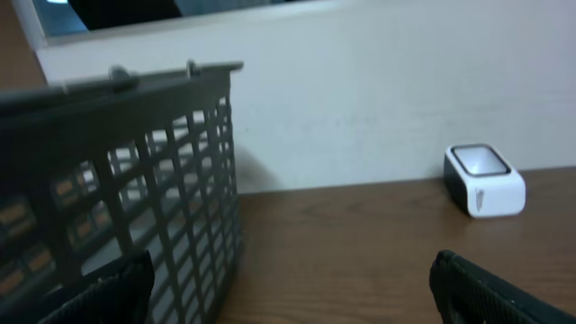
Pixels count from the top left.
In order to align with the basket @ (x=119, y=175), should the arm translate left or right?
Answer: Left
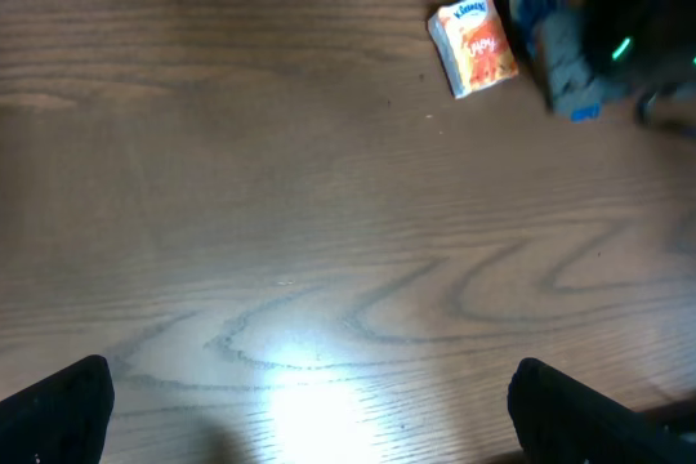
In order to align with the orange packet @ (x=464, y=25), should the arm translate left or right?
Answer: Right
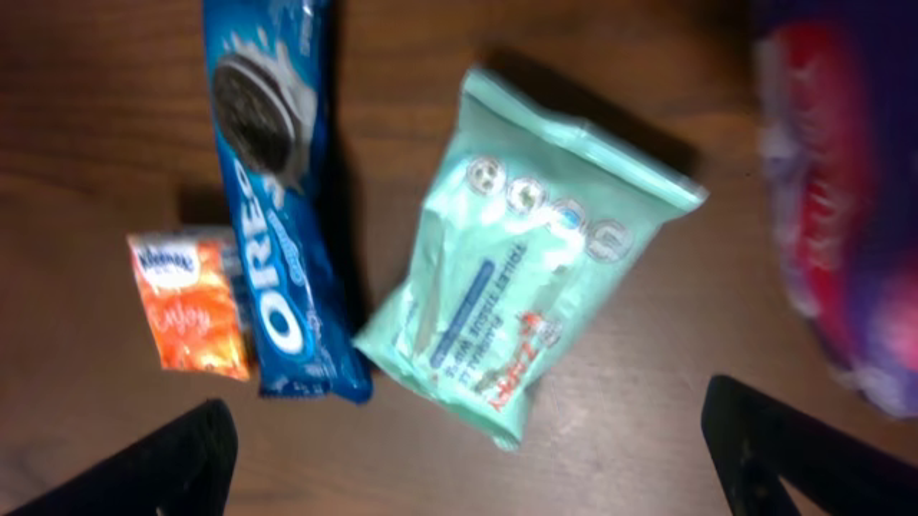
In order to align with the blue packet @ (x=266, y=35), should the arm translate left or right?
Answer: Left
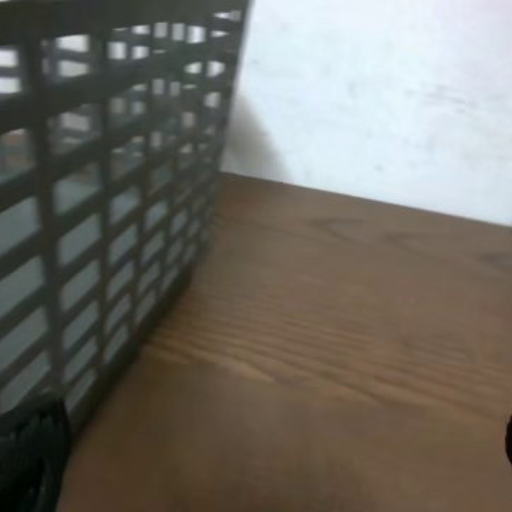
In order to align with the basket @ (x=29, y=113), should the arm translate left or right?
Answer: Left
